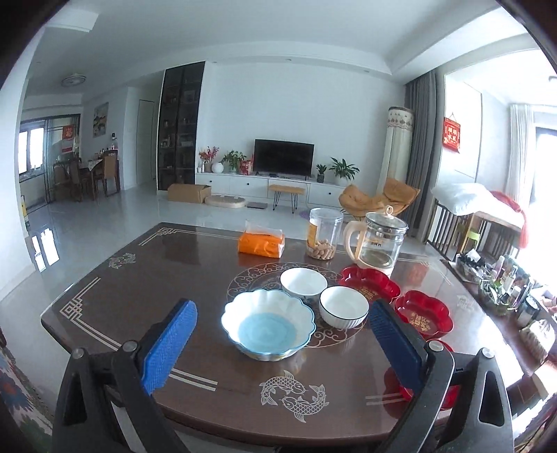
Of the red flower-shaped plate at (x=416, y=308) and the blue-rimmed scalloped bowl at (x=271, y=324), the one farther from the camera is the red flower-shaped plate.
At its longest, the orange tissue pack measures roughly 14.8 cm.
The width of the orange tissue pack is 9.2 cm.
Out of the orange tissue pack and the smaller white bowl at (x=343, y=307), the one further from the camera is the orange tissue pack.
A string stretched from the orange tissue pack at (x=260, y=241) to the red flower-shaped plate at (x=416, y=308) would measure 52.8 cm.
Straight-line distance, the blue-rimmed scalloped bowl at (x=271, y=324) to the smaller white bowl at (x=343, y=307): 16.8 cm.
